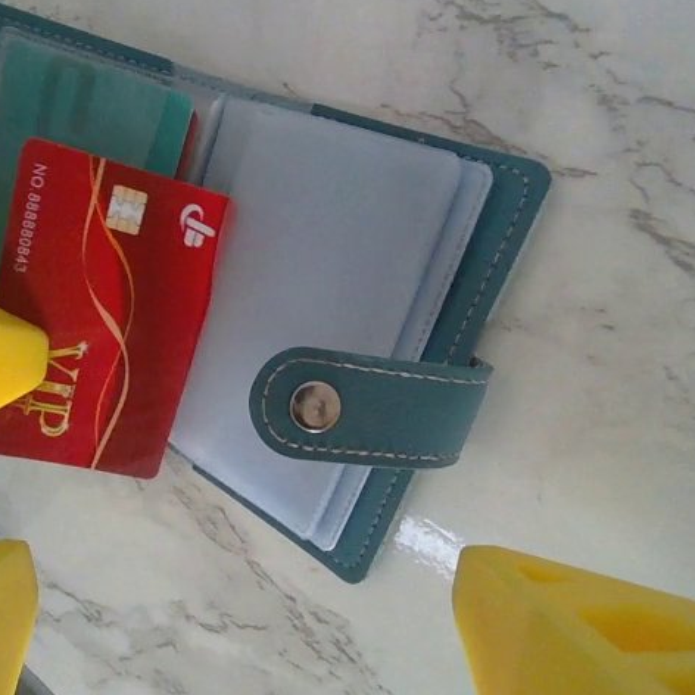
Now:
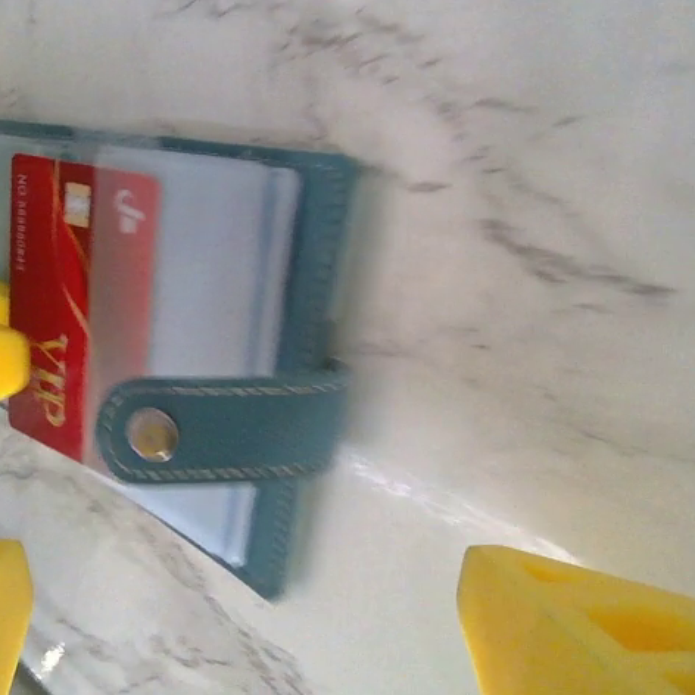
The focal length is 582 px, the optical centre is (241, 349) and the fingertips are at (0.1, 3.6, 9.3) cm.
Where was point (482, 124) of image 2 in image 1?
[643, 119]
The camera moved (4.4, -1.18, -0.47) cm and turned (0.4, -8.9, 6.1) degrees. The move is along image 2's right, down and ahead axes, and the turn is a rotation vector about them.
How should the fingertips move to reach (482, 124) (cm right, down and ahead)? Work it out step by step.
Same point in image 1: (643, 119)
Lens distortion: small
Corrected for the turn = (643, 119) rotated by (-0.4, 8.9, -6.1) degrees = (760, 42)
Disparity in x = 760 − 482 = 278 px
Pixels from centre = 760 − 241 = 519 px
Depth = (focal length × move right − pixels from centre × move ahead) / disparity = (582 × 4.4 − 519 × (-0.47)) / 278 = (2560.8 − (-243.93)) / 278 = 2804.73 / 278 = 10.1 cm
Right of the camera = (x − centre x) × depth / focal length = (482 − 241) × 10.1 / 582 = 4.2 cm
Down from the camera = (y − centre y) × depth / focal length = (124 − 349) × 10.1 / 582 = -3.9 cm
From the fingertips = (right, down, depth) − fingertips = (4.2, -3.9, 10.1) − (0.1, 3.6, 9.3) = (4.1, -7.5, 0.8) cm
If I closed now, would that point be between the fingertips? no
